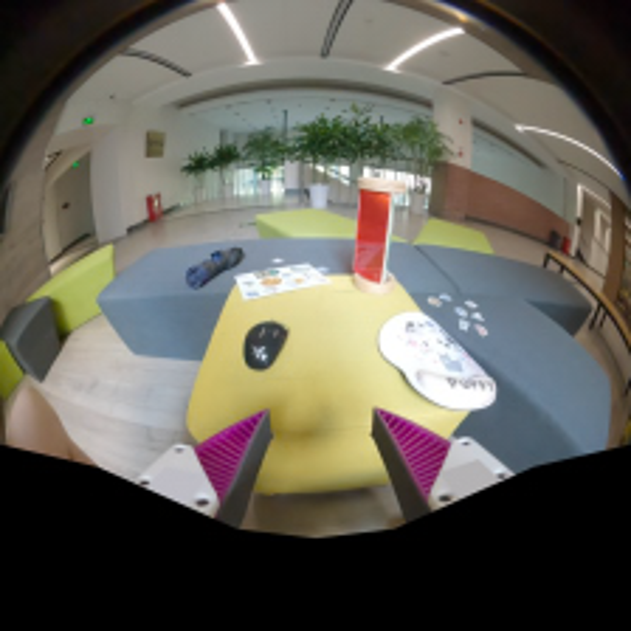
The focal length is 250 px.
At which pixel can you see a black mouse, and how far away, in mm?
(266, 345), 359 mm

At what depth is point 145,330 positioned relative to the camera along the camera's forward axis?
78.5 centimetres

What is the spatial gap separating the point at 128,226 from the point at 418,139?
5629 millimetres

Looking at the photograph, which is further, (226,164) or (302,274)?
(226,164)

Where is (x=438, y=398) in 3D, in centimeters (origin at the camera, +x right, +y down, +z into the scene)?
(15.9, 10.9, 28.0)

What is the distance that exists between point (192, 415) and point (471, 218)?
5.96m

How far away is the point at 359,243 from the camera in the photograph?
0.53 metres

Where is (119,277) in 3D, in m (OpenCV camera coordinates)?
(-0.830, -0.158, 0.781)

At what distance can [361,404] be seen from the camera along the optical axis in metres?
0.30

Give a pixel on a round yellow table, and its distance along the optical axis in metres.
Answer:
[325, 381], 0.332 metres

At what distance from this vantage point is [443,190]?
387.7cm

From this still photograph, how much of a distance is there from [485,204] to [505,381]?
5.68 m

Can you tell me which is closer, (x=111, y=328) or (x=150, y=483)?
(x=150, y=483)

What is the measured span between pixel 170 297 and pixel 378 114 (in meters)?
6.19

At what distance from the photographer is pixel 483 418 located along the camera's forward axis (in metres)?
0.44

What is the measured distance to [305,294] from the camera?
533mm

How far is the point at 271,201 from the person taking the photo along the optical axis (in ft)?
15.81

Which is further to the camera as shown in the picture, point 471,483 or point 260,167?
point 260,167

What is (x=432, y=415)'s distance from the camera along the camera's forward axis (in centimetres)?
27.7

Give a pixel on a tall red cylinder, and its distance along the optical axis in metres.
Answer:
[373,232], 0.489 metres
